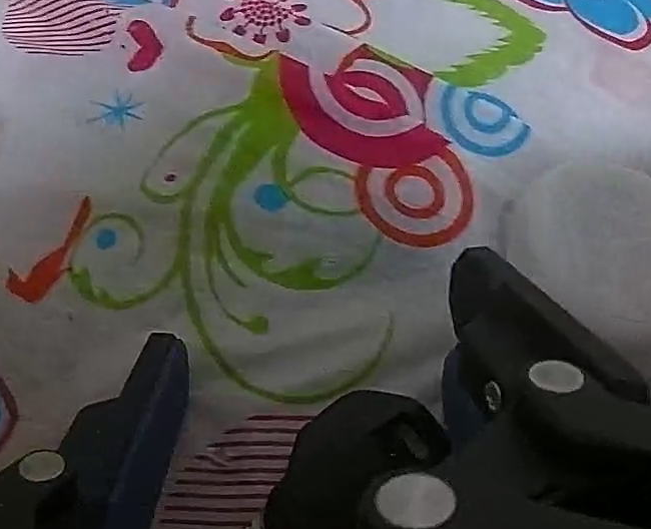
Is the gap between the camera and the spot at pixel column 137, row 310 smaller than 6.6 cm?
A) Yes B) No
B)
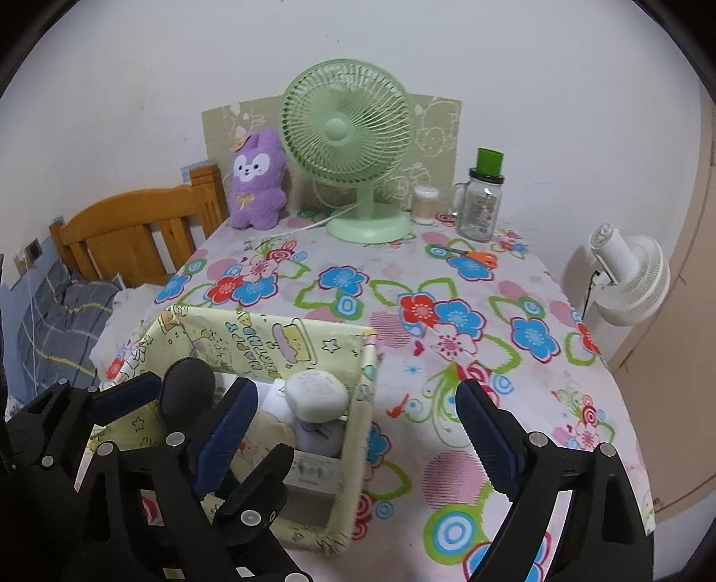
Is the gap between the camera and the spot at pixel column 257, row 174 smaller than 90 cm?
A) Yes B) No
A)
